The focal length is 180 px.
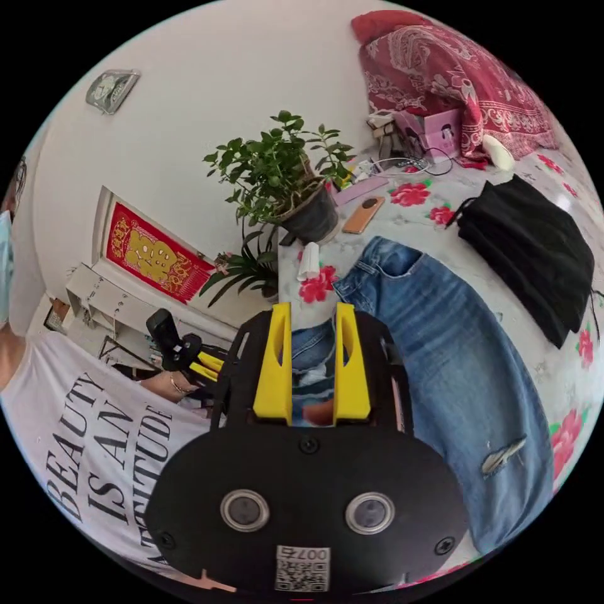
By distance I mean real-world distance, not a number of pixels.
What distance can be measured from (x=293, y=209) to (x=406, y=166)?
59.5 cm

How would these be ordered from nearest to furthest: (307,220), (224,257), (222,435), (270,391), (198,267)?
(222,435) → (270,391) → (307,220) → (224,257) → (198,267)

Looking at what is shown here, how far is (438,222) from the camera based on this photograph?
0.38 m

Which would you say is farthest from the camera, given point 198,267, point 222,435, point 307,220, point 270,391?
point 198,267

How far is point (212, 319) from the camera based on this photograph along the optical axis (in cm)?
238.7

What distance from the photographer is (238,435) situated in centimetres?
4.6

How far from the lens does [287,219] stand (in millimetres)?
544

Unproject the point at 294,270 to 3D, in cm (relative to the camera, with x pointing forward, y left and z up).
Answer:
(70.0, 2.3, 15.0)

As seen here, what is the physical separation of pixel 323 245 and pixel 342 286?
28.2 cm

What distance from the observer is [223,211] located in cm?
111.9

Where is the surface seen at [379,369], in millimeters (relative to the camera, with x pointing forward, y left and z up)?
(72, -35, -28)

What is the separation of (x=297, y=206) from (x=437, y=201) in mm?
470

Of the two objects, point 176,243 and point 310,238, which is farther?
point 176,243

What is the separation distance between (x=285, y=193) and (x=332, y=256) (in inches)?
10.88

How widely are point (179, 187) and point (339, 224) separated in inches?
46.34

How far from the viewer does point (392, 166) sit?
614 millimetres

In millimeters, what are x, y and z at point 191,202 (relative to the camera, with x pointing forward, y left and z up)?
(1022, 803, 776)

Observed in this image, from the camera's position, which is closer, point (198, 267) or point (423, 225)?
point (423, 225)

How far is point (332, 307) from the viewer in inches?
19.50

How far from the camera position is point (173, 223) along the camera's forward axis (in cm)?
111.7

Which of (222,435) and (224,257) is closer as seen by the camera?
(222,435)

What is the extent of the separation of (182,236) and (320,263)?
1.31m

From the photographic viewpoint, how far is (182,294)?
191.8 centimetres
